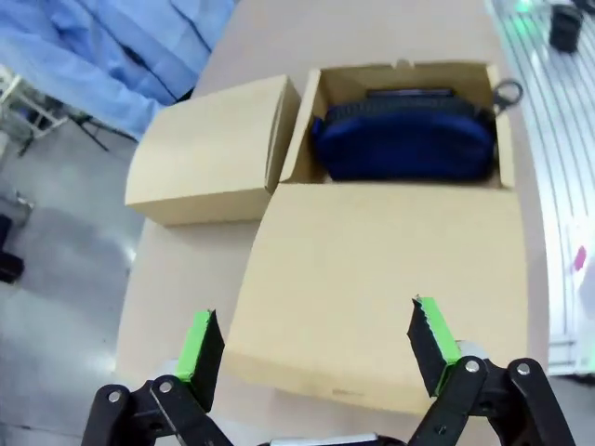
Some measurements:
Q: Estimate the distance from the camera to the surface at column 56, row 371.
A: Around 166.6 cm
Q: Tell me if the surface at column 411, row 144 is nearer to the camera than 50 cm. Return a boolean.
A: True
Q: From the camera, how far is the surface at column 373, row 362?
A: Around 22.6 cm
